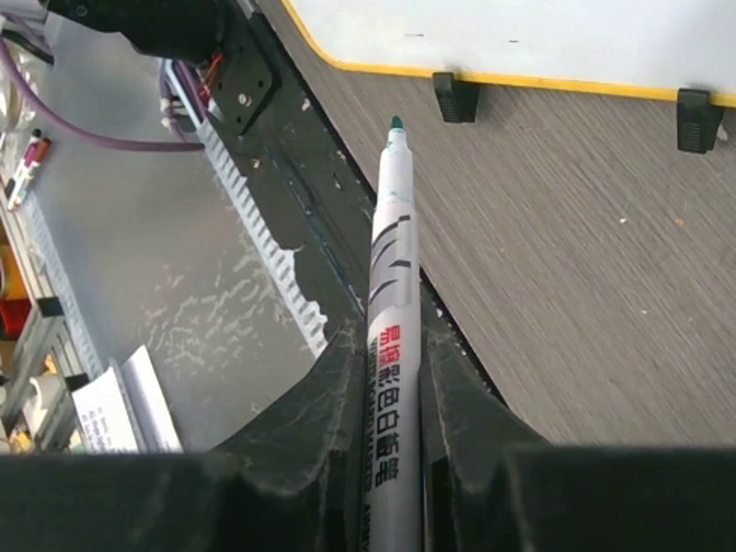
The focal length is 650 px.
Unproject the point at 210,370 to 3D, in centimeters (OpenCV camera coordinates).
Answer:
(-14.7, 8.9, 62.6)

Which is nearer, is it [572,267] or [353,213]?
[572,267]

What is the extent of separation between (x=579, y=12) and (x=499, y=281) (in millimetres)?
167

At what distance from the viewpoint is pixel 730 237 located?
0.992 feet

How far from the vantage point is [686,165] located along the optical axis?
313 mm

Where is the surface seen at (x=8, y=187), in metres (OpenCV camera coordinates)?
(-0.500, -0.123, 0.935)

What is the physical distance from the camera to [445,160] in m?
0.417

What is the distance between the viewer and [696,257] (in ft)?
1.032

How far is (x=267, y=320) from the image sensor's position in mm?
559

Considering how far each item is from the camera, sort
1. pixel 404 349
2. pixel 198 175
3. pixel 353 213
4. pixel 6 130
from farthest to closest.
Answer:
pixel 6 130
pixel 198 175
pixel 353 213
pixel 404 349

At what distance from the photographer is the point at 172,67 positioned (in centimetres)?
62.6

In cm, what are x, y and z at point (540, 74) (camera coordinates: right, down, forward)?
(8.9, -10.4, 32.9)

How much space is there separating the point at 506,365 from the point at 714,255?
140 mm

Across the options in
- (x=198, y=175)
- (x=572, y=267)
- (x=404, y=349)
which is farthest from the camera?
(x=198, y=175)

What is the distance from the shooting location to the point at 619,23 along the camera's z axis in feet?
0.896

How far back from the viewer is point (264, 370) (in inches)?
22.35

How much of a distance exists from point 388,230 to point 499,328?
275 millimetres

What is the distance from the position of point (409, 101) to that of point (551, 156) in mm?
113

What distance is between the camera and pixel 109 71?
28.50 inches

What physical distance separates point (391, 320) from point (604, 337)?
0.263 metres

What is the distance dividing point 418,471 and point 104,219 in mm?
726

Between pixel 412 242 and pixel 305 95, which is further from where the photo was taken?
pixel 305 95

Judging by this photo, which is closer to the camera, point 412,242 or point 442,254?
point 412,242
